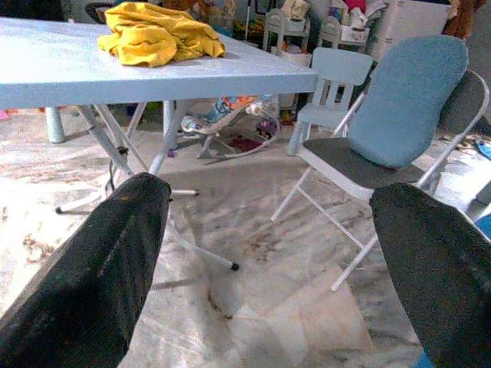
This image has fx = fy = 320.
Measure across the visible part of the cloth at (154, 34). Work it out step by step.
True size ≈ 22.9 cm
Edge pixels: (113, 32), (219, 39)
Size in pixels = √((219 - 113)² + (39 - 32)²) = 106 px
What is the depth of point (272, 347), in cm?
90.8
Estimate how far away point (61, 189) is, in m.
1.400
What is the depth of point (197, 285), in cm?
105.0
